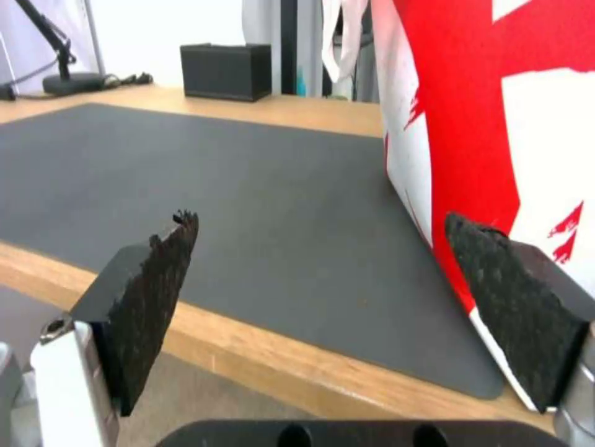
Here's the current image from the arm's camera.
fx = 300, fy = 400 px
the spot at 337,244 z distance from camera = 28.5 cm
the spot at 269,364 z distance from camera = 19.4 cm
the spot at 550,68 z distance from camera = 13.8 cm
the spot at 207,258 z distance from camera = 26.9 cm
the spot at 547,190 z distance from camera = 14.6 cm
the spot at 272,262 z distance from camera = 26.4 cm
